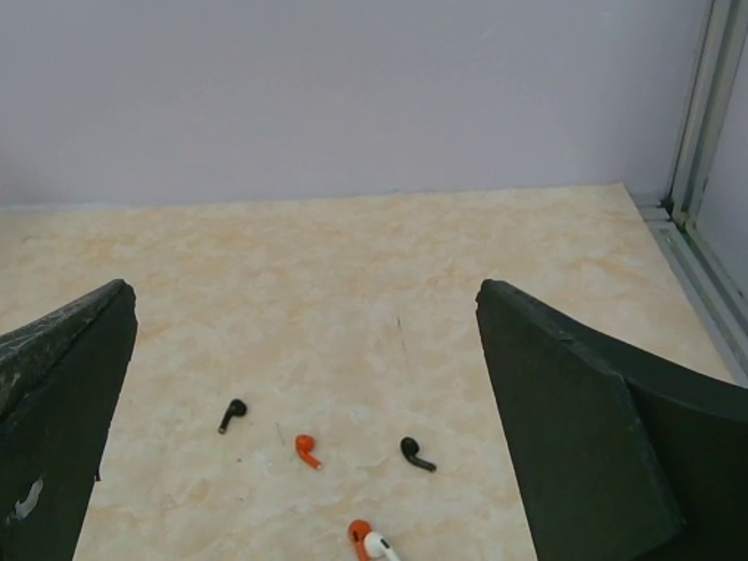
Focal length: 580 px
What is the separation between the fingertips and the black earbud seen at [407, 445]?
34.7 cm
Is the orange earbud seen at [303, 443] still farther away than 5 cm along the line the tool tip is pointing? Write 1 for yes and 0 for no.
1
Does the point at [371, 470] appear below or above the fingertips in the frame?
below
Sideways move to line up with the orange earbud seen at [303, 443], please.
left 1.3 cm
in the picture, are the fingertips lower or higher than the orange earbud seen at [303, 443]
higher
